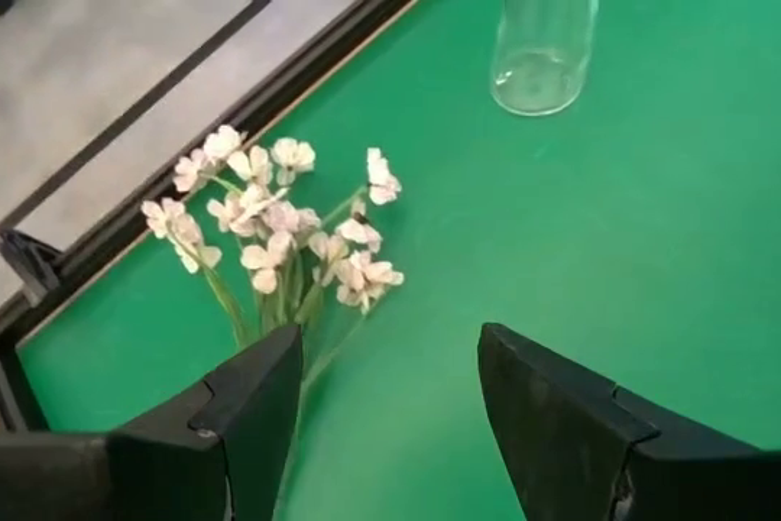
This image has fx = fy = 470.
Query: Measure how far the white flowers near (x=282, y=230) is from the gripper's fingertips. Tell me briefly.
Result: Straight-line range from the fingertips to the white flowers near (x=282, y=230): 0.197 metres.
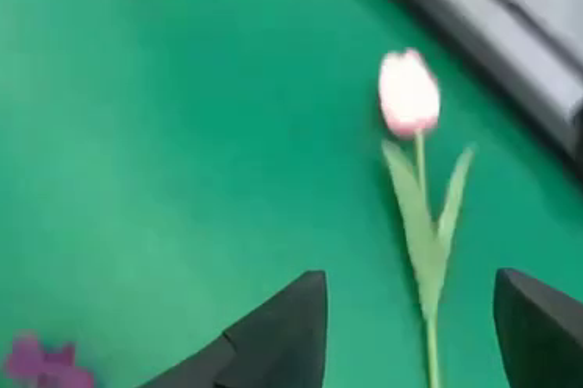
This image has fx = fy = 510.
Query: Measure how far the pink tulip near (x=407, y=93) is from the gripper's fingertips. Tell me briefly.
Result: Straight-line range from the fingertips to the pink tulip near (x=407, y=93): 0.196 metres.
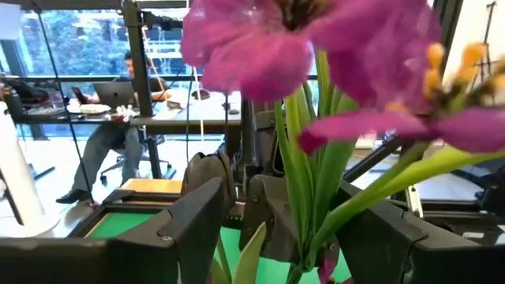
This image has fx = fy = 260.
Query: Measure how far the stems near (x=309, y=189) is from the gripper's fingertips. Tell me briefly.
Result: Straight-line range from the fingertips to the stems near (x=309, y=189): 0.013 metres.
